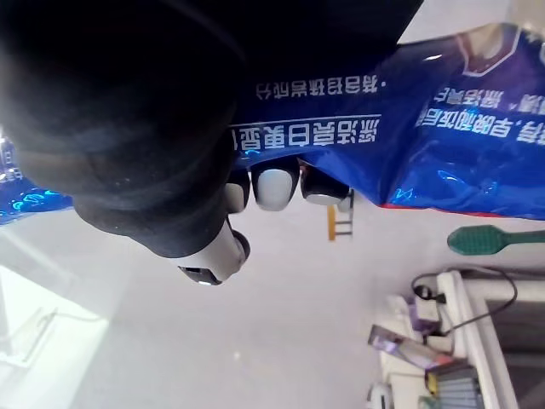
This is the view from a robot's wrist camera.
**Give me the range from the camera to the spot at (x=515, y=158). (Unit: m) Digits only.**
0.089

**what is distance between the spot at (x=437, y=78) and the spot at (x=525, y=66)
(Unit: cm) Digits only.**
2.9

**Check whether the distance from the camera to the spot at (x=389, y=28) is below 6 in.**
yes

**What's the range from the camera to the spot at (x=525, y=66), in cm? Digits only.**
8.4

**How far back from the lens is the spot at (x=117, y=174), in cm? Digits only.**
5.7

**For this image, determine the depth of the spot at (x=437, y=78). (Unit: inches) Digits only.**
3.5

